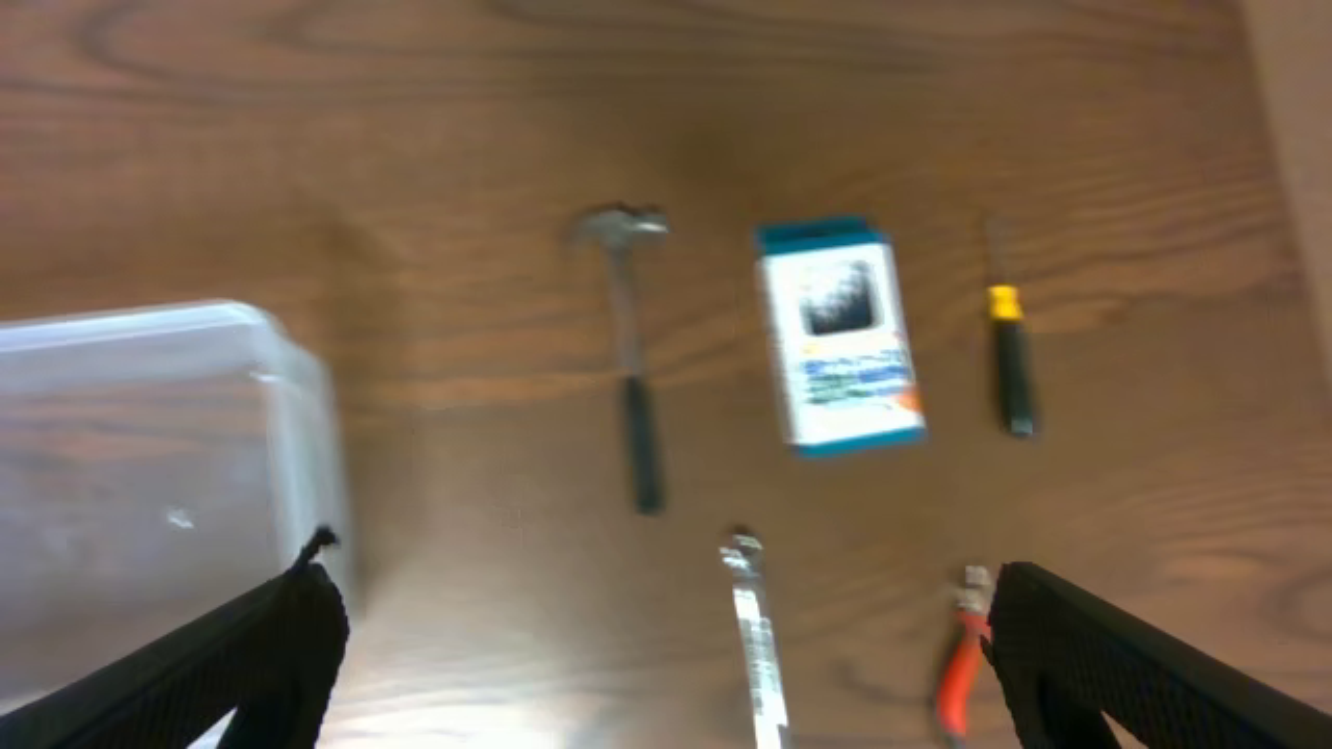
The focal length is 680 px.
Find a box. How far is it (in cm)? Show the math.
Position in the image: (825, 267)
Endpoints: (773, 345), (904, 323)
Apparent span = √((904 − 773)² + (345 − 323)²) = 133 px
Actual span ≈ 8.4 cm
Depth = focal length × actual span ÷ apparent span = 680 × 8.4 ÷ 133 = 42.9 cm
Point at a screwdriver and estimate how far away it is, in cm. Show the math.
Position in the image: (1006, 311)
Endpoints: (989, 217), (1021, 435)
Apparent span = √((1021 − 989)² + (435 − 217)²) = 220 px
Actual span ≈ 14.9 cm
Depth = focal length × actual span ÷ apparent span = 680 × 14.9 ÷ 220 = 46.1 cm
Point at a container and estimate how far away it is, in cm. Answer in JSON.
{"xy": [173, 465], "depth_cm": 37.2}
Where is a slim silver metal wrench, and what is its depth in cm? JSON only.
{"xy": [741, 552], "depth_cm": 40.9}
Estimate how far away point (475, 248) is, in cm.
40.9
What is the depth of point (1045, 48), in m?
0.480
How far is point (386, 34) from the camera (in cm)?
41.7
